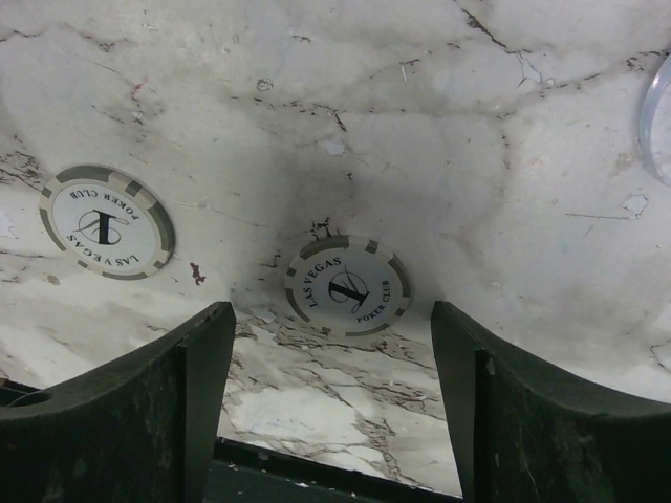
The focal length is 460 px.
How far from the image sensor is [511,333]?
5.99 inches

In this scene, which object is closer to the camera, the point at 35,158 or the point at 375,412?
the point at 35,158

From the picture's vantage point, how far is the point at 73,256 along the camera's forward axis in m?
0.152

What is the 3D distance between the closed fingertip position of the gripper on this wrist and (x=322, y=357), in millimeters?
29

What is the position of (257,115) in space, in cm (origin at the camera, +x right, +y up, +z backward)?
(-2.0, 3.5, -11.8)

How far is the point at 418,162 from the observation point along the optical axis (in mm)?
120

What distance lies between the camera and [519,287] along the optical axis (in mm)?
140

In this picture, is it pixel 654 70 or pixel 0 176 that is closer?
pixel 654 70

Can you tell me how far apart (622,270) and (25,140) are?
0.177 metres

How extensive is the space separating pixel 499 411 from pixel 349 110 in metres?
0.077

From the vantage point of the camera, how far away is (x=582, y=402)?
6.5 cm

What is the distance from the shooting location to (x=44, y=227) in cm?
14.7

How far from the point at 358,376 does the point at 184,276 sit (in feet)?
0.242

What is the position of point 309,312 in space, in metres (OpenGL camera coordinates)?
(-0.008, -0.021, -0.153)

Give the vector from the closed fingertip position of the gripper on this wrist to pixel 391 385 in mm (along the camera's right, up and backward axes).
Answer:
(22, -32, -25)

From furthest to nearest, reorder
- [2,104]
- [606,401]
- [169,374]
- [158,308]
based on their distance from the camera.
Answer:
[158,308], [2,104], [169,374], [606,401]

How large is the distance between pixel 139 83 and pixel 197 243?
49mm

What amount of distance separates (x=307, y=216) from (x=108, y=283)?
77mm

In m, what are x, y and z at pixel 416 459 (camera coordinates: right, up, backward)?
(0.037, -0.094, -0.202)

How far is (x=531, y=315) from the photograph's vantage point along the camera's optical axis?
14.7 centimetres

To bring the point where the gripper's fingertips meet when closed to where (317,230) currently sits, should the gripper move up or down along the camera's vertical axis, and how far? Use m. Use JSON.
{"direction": "up", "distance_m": 0.026}

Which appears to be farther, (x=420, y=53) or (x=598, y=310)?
(x=598, y=310)

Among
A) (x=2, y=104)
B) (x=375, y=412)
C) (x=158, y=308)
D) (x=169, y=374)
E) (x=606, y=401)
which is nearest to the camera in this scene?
(x=606, y=401)

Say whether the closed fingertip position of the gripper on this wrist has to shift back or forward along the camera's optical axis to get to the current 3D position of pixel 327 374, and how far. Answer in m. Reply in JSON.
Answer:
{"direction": "forward", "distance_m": 0.025}

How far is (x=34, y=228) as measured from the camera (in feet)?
0.486

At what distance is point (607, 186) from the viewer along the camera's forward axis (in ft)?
0.386

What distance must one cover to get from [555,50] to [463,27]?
22 mm
